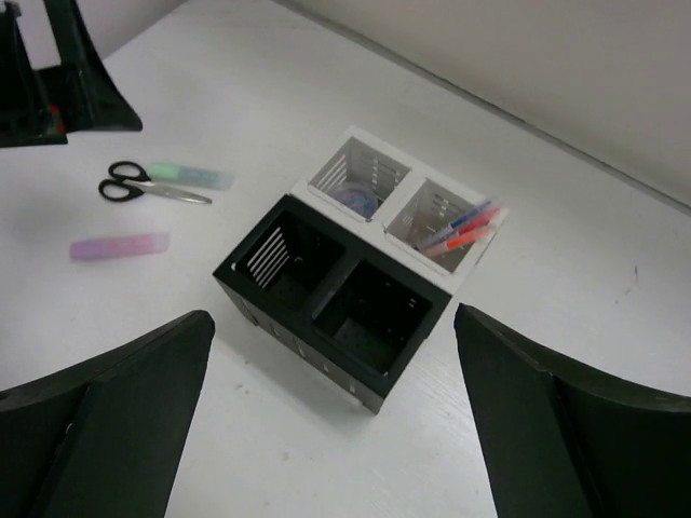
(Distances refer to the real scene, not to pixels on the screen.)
The spot at pixel <81, 139> and the spot at pixel <334, 385> are 51 cm apart.
Of the spot at pixel <81, 139> and the spot at pixel <271, 275>, the camera is farther from the spot at pixel <81, 139>.
The distance from the camera to the spot at pixel <387, 109> comes out to 63 cm.
Straight-line distance, the spot at pixel <552, 324> to the spot at pixel <271, 275>: 33 cm.
The spot at pixel <103, 286> lies at roughly 52 cm from the camera.
The depth of the spot at pixel <334, 385> is 47 cm.
In this image, the depth of the spot at pixel <552, 324> is roughly 49 cm.
From the viewpoint of this photo, the spot at pixel <147, 80> is 67 cm away.
